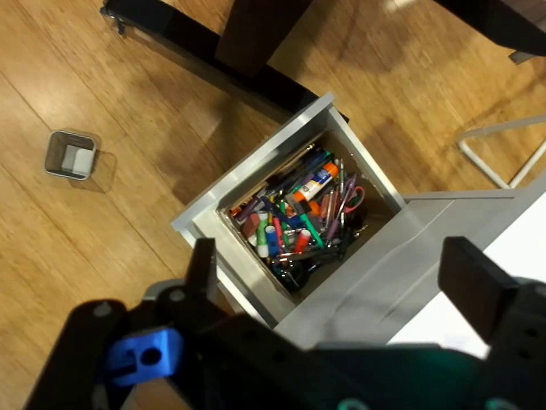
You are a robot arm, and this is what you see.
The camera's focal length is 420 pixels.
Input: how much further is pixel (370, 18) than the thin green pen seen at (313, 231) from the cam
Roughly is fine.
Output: Roughly 0.50 m.
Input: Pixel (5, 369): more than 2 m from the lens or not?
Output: no
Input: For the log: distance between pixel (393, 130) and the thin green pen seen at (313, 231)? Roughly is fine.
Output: About 0.64 m apart.
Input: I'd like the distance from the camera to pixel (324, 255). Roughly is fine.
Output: Approximately 0.72 m.
